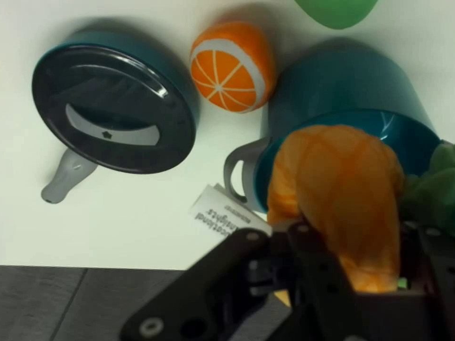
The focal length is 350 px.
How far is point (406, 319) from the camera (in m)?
0.09
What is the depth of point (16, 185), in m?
0.35
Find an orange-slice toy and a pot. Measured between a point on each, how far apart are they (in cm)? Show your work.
Orange-slice toy: at (230, 66), depth: about 19.9 cm
Pot: at (349, 85), depth: about 18.8 cm
Difference in the image plane: about 6.7 cm
Depth difference = 19.9 - 18.8 = 1.1 cm
Straight-line distance = sqrt(difference in the image plane^2 + depth difference^2) = sqrt(6.7^2 + 1.1^2) = 6.8 cm
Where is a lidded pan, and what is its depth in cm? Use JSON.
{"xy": [116, 104], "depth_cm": 23.1}
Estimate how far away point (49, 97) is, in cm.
23.2
